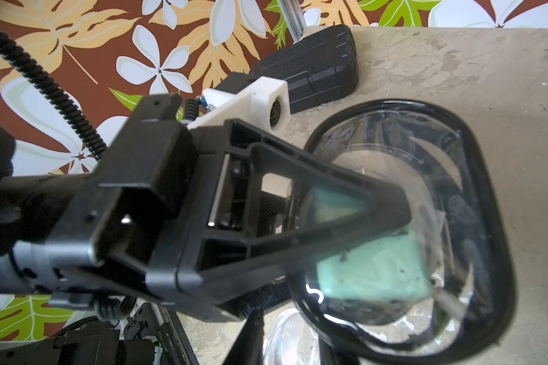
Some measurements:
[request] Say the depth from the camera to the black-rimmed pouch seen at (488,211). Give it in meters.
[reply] Approx. 0.07 m
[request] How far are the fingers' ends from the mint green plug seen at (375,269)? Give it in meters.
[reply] Approx. 0.04 m
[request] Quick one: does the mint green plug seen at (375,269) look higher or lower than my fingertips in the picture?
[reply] Higher
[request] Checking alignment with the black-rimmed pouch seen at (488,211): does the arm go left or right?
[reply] Right
